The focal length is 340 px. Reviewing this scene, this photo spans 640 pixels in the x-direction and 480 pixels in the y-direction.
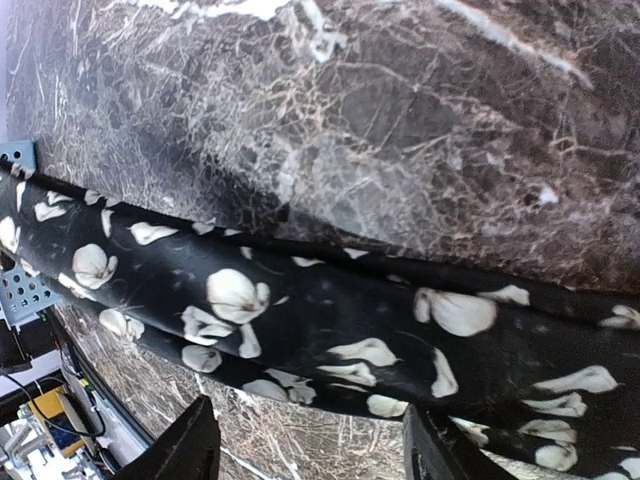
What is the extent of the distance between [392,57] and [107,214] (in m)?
0.098

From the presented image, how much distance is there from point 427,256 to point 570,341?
0.134 ft

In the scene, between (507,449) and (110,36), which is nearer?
(507,449)

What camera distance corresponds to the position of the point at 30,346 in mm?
411

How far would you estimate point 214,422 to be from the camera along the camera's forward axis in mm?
94

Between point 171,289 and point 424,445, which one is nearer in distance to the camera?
point 424,445

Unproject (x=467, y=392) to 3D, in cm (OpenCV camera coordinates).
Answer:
(3.8, 3.6, 7.1)

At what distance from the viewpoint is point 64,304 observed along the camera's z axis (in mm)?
362

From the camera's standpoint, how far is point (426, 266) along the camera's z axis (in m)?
0.080

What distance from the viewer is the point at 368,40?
0.074m

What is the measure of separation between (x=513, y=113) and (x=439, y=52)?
2.2 cm

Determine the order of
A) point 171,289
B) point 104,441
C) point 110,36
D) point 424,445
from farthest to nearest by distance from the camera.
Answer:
1. point 104,441
2. point 110,36
3. point 171,289
4. point 424,445

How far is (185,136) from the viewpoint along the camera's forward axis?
124mm

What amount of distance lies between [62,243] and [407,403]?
5.02 inches

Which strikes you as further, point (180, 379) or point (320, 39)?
point (180, 379)

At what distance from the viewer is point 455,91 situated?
2.64 inches

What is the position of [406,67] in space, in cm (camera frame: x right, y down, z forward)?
(2.3, -4.1, 7.2)

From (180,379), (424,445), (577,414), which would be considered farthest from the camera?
(180,379)

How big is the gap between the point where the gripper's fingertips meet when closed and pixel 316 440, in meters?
0.049

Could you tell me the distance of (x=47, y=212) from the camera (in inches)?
4.04

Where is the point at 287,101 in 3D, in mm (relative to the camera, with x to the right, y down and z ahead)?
(-7, -40, 93)

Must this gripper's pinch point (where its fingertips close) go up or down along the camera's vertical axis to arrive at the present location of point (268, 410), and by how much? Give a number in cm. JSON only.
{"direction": "down", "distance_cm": 2.5}

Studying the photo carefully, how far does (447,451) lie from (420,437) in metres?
0.017

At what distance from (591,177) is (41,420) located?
106.0 centimetres

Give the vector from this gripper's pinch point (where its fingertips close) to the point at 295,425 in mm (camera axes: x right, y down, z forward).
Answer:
(-7, 28, 41)

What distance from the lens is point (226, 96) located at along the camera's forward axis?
10.6 centimetres

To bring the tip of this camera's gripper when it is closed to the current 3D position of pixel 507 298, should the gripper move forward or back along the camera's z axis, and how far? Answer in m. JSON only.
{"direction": "back", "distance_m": 0.026}
